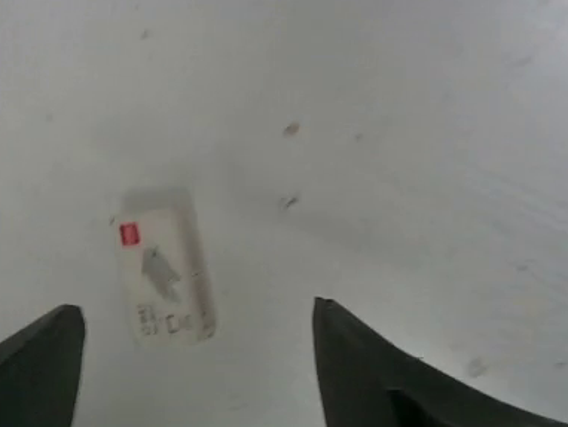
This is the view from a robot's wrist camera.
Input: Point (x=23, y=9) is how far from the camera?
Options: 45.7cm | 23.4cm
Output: 23.4cm
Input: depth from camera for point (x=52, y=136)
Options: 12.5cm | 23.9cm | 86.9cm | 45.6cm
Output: 23.9cm
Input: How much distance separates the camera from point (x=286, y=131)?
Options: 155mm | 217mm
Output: 217mm
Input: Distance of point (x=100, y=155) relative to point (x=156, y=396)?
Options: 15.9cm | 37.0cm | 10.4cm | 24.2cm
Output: 10.4cm
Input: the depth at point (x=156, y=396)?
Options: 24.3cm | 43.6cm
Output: 24.3cm
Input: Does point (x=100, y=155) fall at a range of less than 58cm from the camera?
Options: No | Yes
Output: Yes
